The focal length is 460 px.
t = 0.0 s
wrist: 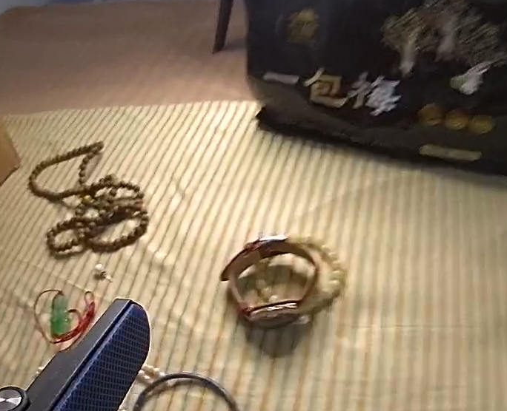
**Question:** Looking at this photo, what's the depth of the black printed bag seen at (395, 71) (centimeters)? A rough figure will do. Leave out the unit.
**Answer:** 32

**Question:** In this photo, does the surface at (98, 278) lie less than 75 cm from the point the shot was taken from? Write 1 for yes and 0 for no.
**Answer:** 1

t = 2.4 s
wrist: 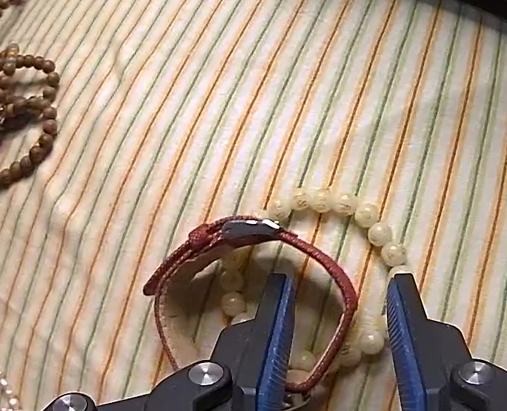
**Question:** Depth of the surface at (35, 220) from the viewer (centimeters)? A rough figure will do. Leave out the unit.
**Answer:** 17

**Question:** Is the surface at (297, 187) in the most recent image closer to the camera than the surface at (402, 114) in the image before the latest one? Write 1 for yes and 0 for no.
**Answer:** 1

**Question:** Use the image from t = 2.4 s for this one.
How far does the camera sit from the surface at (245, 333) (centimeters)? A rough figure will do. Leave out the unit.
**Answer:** 9

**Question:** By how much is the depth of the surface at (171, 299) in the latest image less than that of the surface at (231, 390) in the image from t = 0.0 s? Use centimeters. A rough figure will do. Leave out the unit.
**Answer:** 11

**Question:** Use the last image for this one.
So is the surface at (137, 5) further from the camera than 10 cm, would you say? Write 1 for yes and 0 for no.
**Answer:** 1

